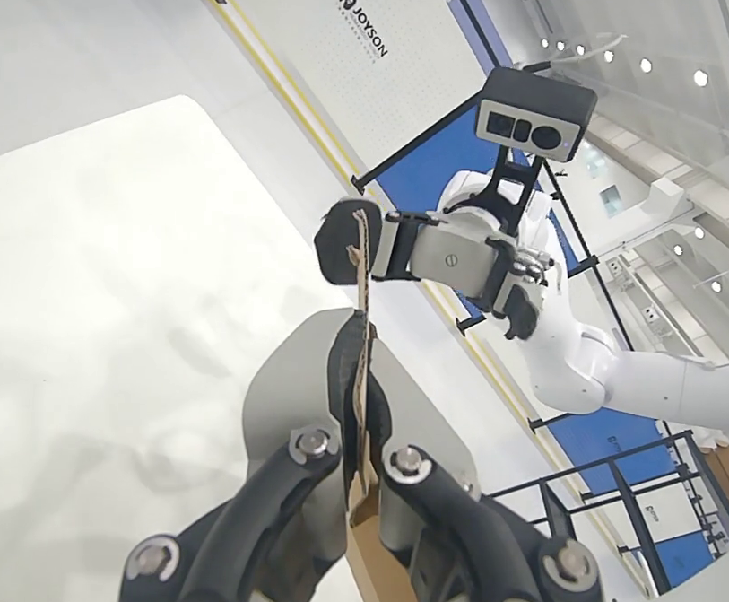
farther item, the point at column 629, row 50 vs the point at column 247, row 370 ... The point at column 629, row 50
closer: the point at column 195, row 488 or the point at column 41, row 447 ... The point at column 41, row 447
camera depth of the point at column 163, row 345 ... 14.2 inches
spatial distance the point at column 368, row 92 to the point at column 247, row 370 ... 110.8 inches
sensor-to-point at column 717, row 237 distance ... 200.6 inches
the point at column 629, row 50 → the point at column 163, row 345 length ... 277.8 inches
depth of the point at column 368, row 92 ... 113.1 inches
the point at column 41, row 447 / the point at column 717, row 237 distance ... 261.8 inches
